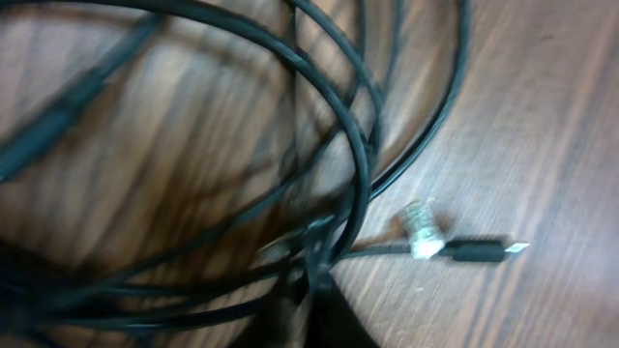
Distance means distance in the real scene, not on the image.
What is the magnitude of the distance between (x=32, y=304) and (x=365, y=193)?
11.7 cm

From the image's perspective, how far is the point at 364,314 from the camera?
0.215ft

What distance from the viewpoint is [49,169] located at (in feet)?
0.307

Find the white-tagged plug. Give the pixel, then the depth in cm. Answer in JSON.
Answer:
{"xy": [423, 230], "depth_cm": 13.7}

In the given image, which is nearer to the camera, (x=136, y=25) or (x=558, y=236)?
(x=136, y=25)

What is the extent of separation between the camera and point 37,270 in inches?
3.85

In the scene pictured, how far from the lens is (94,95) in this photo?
0.093 metres

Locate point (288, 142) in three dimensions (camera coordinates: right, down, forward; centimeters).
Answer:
(-0.8, -1.1, 11.3)

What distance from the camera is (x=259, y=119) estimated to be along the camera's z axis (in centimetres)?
10.8

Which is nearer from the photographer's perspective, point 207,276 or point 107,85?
point 107,85

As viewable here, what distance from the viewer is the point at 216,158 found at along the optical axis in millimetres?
107

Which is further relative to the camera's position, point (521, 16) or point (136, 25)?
point (521, 16)

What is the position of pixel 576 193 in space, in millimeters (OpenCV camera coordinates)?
(138, 10, 161)

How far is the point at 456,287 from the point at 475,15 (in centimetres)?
12.0

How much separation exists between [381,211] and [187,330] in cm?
8.7

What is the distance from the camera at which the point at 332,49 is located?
0.111 m

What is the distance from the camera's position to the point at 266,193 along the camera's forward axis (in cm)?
11.4

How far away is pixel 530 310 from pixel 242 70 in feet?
0.623
